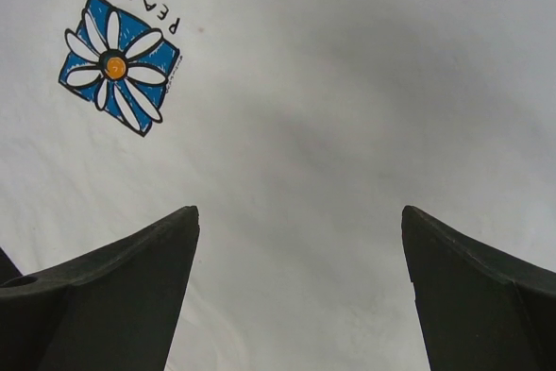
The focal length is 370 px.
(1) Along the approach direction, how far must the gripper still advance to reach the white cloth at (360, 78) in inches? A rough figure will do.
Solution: Approx. 3in
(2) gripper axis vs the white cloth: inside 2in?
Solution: Yep
